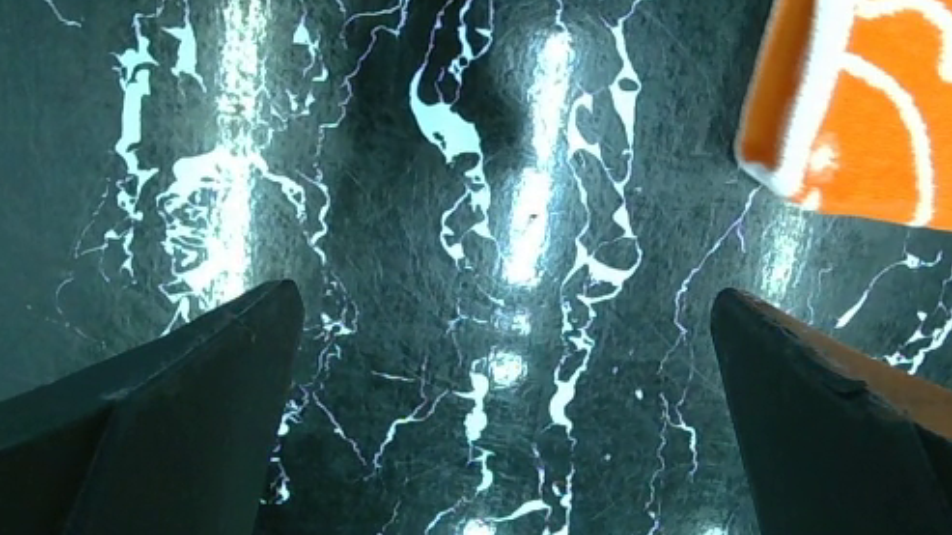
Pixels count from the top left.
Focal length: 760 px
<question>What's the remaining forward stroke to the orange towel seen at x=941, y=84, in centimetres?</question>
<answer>12.3</answer>
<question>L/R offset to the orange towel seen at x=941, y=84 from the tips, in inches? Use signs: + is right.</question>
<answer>6.0</answer>
